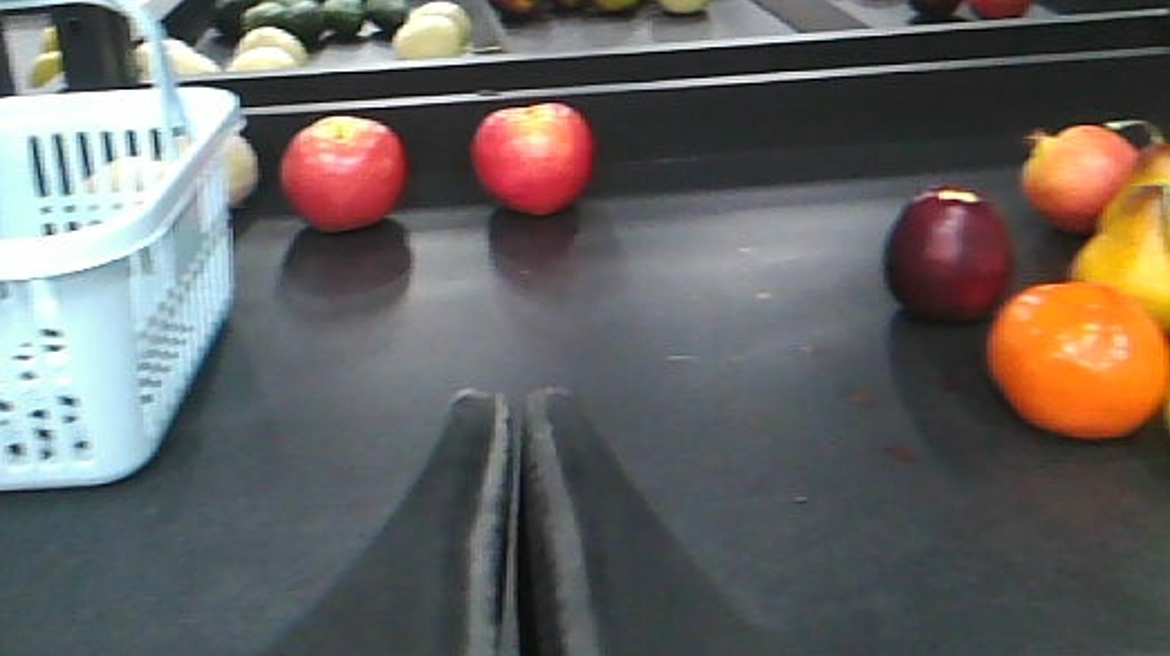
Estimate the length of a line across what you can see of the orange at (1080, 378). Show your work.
True size ≈ 8.2 cm
Edge pixels: (1080, 283), (1080, 437)
Apparent size = 437 - 283 = 154 px
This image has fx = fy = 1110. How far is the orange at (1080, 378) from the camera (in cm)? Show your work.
Depth = focal length * true size / apparent size = 1110 * 8.2 / 154 = 59.1 cm
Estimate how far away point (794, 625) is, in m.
0.47
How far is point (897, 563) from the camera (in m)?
0.50
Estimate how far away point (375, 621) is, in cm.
7.4
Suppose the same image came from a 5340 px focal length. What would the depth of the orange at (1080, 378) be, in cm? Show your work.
Depth = focal length * true size / apparent size = 5340 * 8.2 / 154 = 284.3 cm
